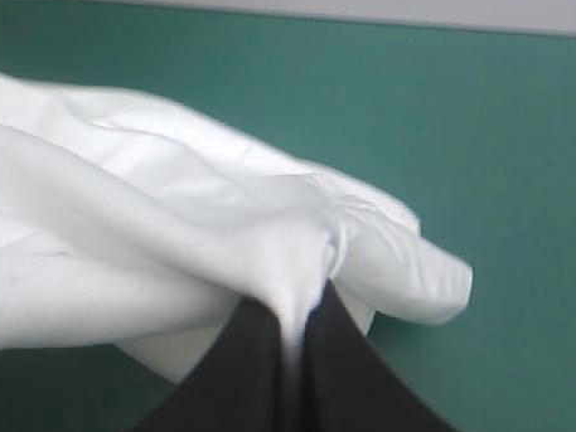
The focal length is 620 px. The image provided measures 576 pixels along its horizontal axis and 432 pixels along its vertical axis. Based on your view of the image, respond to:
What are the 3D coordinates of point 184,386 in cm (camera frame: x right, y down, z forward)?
(-1.3, 2.2, 8.3)

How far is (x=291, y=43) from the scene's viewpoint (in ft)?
1.43

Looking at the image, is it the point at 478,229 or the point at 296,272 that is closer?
the point at 296,272

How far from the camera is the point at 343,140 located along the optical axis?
419mm

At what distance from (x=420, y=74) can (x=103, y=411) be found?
294mm

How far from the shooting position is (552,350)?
374mm

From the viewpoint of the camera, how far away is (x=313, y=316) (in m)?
0.10

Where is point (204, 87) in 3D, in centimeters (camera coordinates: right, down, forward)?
(-5.8, -8.9, 42.6)

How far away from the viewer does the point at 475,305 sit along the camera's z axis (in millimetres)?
383

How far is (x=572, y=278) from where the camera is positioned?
0.39 meters

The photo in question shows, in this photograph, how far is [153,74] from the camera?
16.73 inches

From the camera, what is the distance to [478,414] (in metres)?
0.36

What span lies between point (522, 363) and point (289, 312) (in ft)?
1.01

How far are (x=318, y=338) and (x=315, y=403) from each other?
1.5cm

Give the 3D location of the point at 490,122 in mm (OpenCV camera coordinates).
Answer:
(137, -63, 420)

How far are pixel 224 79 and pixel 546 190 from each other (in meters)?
0.23

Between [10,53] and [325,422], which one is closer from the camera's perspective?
[325,422]

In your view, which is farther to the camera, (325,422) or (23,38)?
(23,38)

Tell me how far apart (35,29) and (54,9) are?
22 mm

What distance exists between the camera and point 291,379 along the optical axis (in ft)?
0.35

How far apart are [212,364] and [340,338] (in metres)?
0.02

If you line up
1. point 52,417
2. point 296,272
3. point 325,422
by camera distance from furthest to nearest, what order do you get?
point 52,417 → point 296,272 → point 325,422

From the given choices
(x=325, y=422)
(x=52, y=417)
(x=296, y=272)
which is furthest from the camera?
(x=52, y=417)
